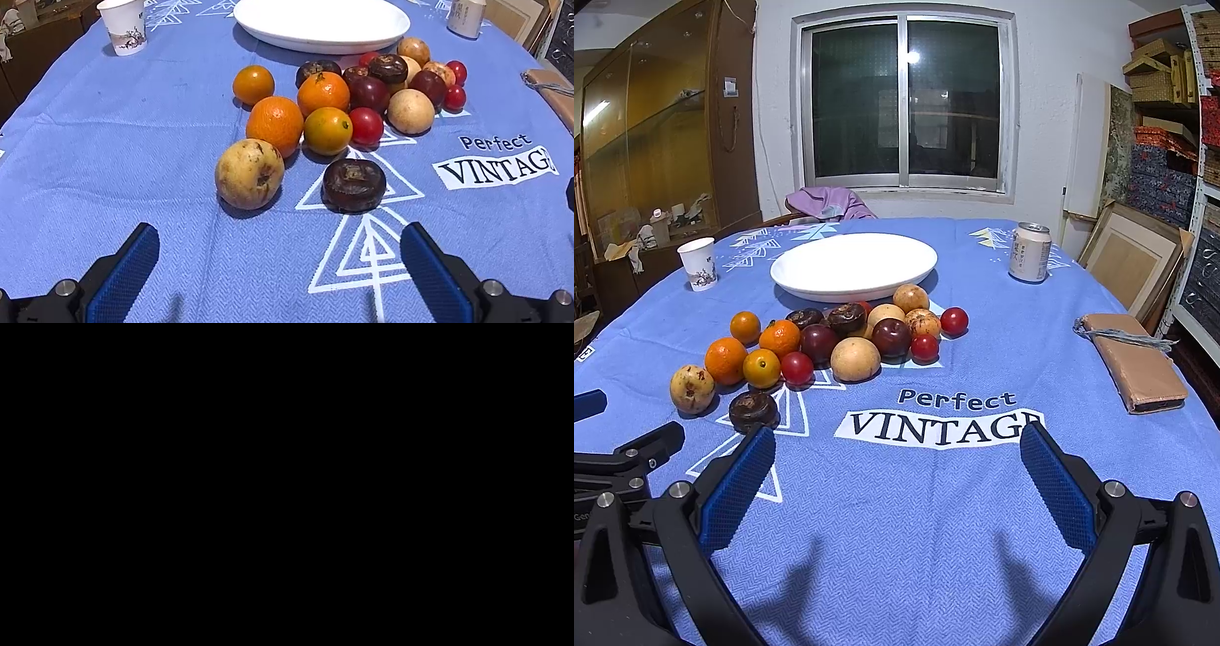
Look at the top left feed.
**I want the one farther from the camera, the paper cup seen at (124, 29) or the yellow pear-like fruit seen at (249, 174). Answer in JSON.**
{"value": "paper cup"}

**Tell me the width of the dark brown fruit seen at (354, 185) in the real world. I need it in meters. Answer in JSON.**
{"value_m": 0.043}

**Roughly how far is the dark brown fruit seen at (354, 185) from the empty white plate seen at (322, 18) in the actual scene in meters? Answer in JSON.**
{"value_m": 0.342}

